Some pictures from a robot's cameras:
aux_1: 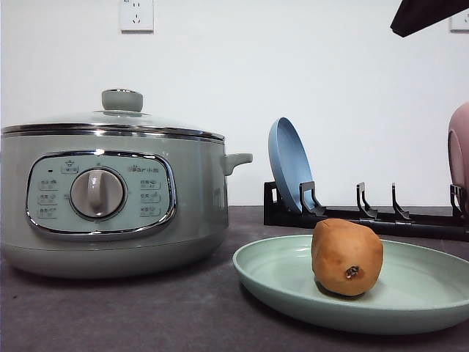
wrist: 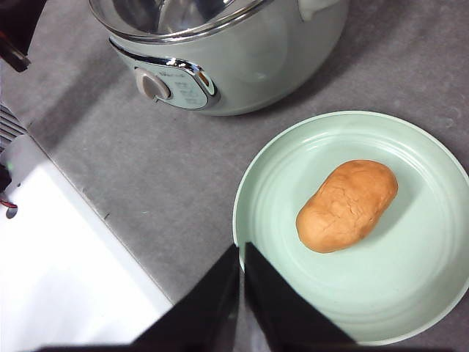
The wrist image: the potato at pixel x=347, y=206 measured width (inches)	2
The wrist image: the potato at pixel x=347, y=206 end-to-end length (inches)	3
